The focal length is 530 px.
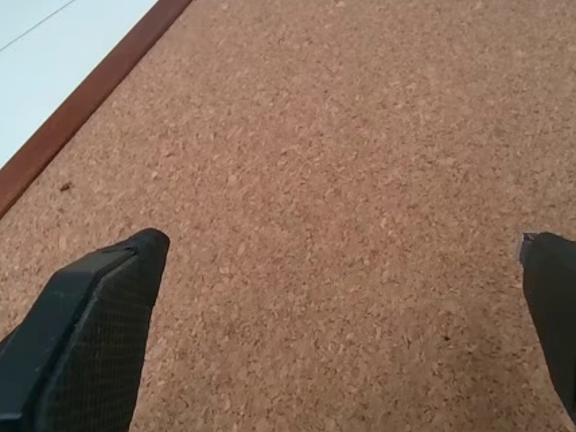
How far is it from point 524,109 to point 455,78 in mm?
29

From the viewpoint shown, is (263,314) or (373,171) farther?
(373,171)

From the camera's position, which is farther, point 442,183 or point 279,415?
point 442,183

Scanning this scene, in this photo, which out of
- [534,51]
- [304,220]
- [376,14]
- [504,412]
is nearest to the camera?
[504,412]

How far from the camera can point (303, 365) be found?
142 mm

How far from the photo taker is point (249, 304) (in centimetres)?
15.6

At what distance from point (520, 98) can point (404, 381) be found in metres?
0.109

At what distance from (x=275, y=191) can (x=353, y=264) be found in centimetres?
4.0

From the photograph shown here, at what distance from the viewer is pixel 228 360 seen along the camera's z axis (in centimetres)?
14.7

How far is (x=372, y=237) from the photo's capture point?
0.528 feet

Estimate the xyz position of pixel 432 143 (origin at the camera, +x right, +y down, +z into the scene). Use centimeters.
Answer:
(4.9, -2.5, 17.8)

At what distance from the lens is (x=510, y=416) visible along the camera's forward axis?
124mm

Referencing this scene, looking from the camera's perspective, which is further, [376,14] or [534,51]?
[376,14]

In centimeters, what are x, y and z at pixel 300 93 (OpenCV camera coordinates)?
(0.5, -4.8, 20.8)

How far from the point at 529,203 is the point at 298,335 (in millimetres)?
79

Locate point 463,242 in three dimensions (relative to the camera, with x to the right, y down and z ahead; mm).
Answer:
(51, 8, 153)

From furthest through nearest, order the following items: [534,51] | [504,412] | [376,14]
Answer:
[376,14] > [534,51] > [504,412]

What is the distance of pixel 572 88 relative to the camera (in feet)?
0.590

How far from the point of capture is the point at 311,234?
166 mm

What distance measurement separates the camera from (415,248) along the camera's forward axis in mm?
156

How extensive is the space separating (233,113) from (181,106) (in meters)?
0.025

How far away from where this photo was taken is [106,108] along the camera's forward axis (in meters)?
0.228

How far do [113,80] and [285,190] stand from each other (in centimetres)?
11.1
